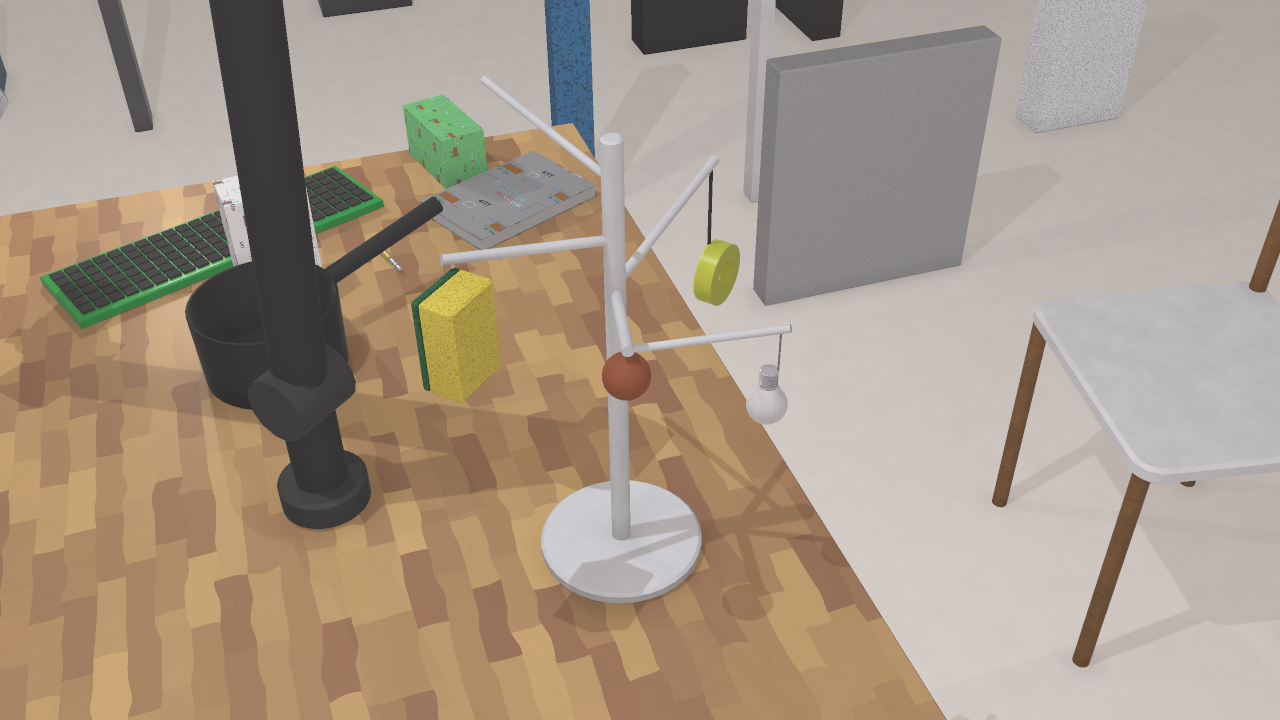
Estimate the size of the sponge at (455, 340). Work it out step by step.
True size ~ 10.1 cm
Opposite edges: (449, 271), (462, 401)
Size in the image = sqrt((462 - 449)**2 + (401 - 271)**2) = 131 px
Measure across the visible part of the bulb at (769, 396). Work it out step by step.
True size ~ 4.3 cm
Opposite edges: (758, 422), (778, 377)
Size in the image = sqrt((778 - 758)**2 + (422 - 377)**2) = 49 px
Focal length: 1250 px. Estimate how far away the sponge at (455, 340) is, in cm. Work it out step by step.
Depth = focal length * true size / size in the image = 1250 * 10.1 / 131 = 96.4 cm
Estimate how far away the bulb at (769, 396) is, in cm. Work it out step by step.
Depth = focal length * true size / size in the image = 1250 * 4.3 / 49 = 109.7 cm
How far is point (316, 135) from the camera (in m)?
3.575
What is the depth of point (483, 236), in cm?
166.6
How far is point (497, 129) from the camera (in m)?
3.595
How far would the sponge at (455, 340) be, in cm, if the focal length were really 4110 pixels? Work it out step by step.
Depth = focal length * true size / size in the image = 4110 * 10.1 / 131 = 316.9 cm
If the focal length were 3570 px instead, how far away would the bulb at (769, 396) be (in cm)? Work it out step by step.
Depth = focal length * true size / size in the image = 3570 * 4.3 / 49 = 313.3 cm
